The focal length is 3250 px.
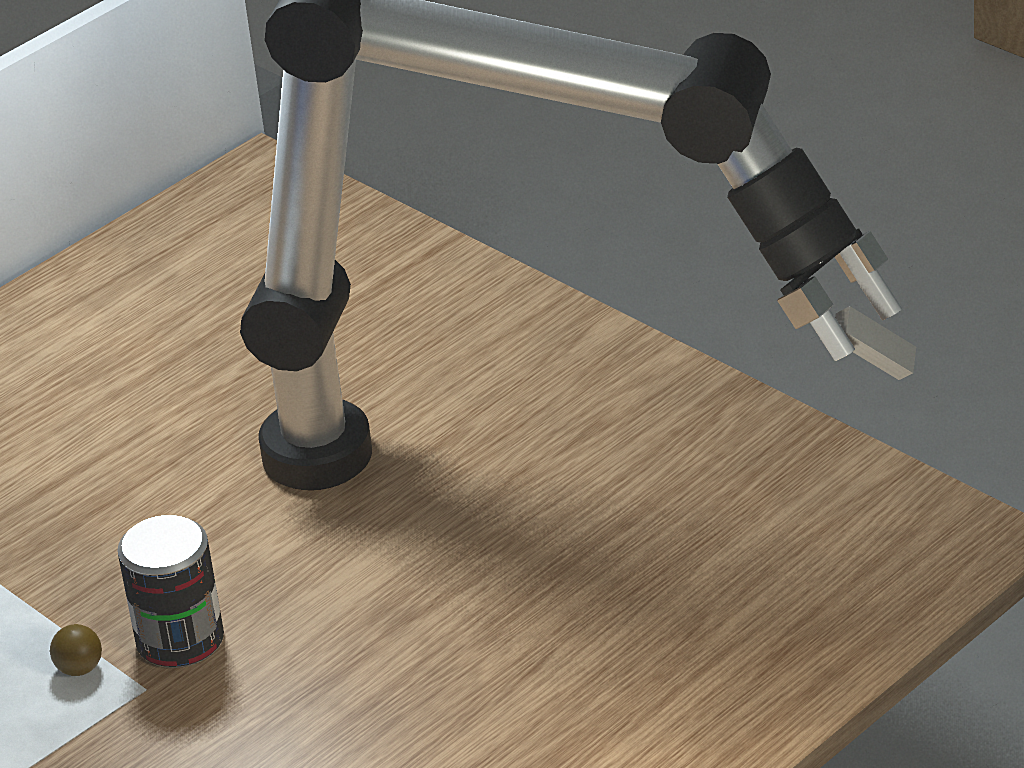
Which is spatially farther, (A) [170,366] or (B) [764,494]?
(A) [170,366]

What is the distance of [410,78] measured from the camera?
4723 millimetres

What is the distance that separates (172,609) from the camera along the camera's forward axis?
104.52 inches

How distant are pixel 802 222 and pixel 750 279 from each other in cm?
163.5

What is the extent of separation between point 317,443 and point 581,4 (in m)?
2.101

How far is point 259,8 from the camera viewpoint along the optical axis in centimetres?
491.5

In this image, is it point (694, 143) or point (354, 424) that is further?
point (354, 424)

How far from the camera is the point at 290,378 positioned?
2.819 meters

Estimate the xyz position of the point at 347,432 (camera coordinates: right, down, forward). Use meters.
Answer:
(-0.145, 0.043, 2.876)

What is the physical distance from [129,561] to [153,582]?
0.026m

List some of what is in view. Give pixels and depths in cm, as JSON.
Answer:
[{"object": "ball", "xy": [75, 650], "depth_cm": 267.1}, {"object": "block", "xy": [877, 343], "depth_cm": 266.3}]

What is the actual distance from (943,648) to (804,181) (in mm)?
398

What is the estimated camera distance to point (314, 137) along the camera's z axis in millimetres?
2654

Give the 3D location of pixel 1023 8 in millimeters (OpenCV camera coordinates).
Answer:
(721, -529, 4584)

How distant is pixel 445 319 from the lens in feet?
10.036

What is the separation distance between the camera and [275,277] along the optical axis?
9.049ft

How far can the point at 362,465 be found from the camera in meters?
2.879

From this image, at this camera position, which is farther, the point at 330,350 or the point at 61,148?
the point at 61,148
